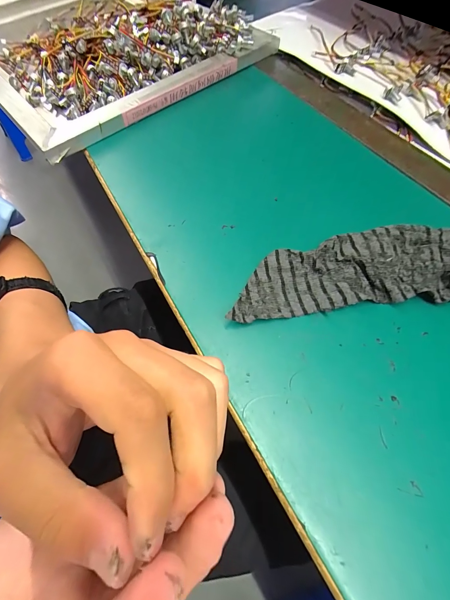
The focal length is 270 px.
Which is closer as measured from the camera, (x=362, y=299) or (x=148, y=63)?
(x=362, y=299)

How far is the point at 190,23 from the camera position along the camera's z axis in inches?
15.04

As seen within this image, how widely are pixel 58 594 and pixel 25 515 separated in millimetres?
58

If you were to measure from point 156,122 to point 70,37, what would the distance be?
16.3 centimetres

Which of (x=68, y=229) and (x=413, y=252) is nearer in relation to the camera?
(x=413, y=252)

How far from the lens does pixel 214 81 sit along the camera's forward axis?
405 mm

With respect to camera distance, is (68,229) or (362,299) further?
(68,229)

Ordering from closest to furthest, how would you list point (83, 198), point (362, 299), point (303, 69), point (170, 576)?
point (170, 576), point (362, 299), point (303, 69), point (83, 198)

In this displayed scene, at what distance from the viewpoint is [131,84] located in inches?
13.95

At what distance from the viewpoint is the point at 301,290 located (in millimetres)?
252

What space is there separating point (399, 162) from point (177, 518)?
0.41m

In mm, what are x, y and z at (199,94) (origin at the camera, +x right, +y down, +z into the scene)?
(-39, -313, 385)

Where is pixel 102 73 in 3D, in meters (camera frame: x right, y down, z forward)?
(-0.171, -0.318, 0.341)

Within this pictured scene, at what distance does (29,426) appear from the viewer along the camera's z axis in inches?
4.38

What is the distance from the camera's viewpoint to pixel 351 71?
0.40 meters

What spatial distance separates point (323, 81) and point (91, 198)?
1170 millimetres

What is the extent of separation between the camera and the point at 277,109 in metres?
0.40

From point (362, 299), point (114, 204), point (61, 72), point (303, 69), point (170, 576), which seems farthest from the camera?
point (303, 69)

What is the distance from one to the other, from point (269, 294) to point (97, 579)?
0.654 feet

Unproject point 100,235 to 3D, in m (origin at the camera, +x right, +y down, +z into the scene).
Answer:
(-0.620, -0.328, 1.282)

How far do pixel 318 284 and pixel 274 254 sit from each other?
0.05 meters

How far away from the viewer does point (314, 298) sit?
24.8 centimetres

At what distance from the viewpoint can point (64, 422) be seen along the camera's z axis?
11.5cm
